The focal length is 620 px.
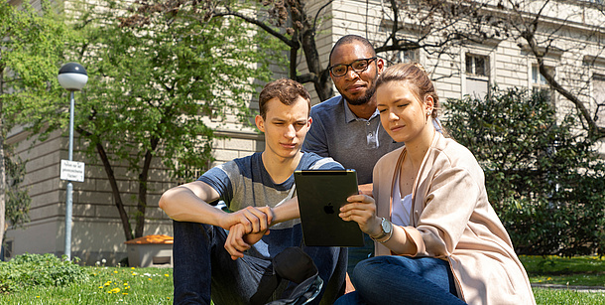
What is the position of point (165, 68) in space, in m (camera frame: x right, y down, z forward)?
(-3.92, -2.41, 17.83)

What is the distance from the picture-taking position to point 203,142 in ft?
63.7

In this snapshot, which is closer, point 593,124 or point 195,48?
point 593,124

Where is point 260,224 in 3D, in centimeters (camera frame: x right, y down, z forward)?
(-20, 34, 301)

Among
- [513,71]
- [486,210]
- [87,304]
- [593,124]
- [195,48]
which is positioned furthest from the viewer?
[513,71]

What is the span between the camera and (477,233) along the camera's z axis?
2717mm

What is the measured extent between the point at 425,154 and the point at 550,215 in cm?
1073

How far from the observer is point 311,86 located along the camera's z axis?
2091cm

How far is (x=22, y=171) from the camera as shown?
20.9 m

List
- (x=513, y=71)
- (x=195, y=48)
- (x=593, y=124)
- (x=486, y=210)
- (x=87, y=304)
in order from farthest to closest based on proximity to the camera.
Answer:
(x=513, y=71) > (x=195, y=48) > (x=593, y=124) > (x=87, y=304) > (x=486, y=210)

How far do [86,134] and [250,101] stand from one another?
543 cm

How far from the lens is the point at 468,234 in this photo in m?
2.71

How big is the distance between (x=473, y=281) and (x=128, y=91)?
16.7 m

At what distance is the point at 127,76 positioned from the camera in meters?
17.1

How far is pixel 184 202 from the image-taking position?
10.2ft

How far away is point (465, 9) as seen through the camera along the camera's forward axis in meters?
13.7

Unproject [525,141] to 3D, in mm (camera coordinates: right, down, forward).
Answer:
(4596, -225, 12891)

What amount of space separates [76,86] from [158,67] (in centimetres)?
670

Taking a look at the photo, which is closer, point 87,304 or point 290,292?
point 290,292

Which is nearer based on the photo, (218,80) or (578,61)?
(218,80)

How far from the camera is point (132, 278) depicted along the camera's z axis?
8617 millimetres

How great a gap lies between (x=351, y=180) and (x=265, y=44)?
55.1ft

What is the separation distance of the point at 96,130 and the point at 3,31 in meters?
3.84
